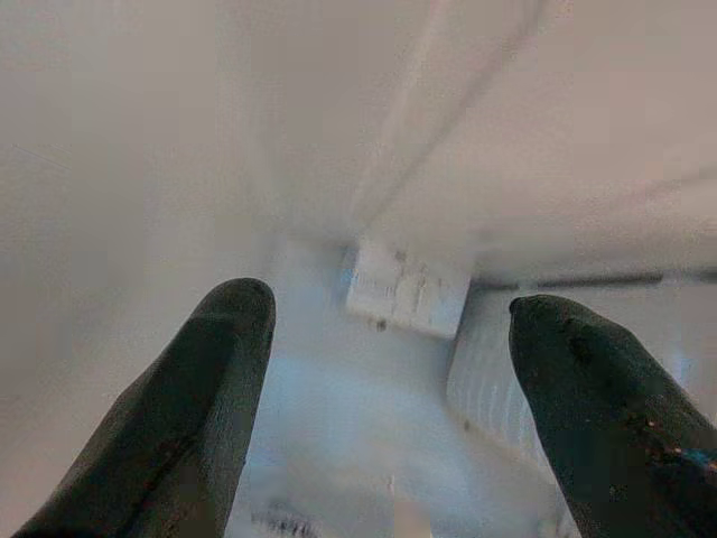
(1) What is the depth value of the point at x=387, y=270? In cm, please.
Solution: Around 32.6 cm.
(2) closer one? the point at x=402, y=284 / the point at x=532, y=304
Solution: The point at x=532, y=304.
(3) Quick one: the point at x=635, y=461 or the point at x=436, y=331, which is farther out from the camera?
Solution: The point at x=436, y=331.
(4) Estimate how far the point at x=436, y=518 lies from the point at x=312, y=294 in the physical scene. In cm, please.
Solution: Around 20.4 cm.
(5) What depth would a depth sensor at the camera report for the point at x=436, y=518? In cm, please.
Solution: Around 35.8 cm.
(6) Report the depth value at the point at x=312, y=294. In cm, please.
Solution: Around 36.5 cm.
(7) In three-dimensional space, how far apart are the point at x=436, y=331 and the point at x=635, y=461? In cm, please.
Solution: Around 26.9 cm.
